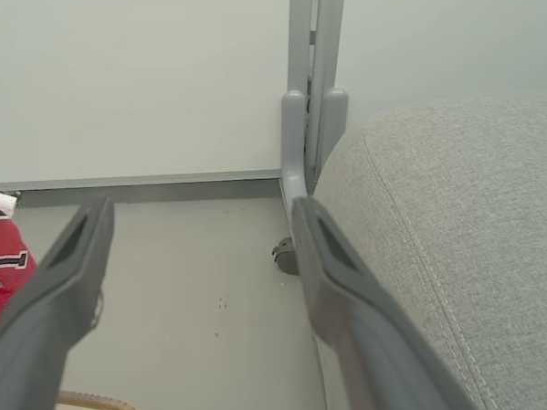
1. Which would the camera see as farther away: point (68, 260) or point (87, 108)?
point (87, 108)
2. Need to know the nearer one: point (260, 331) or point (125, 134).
point (260, 331)
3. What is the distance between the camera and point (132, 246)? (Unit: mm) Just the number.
790
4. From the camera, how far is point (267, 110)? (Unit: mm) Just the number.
776
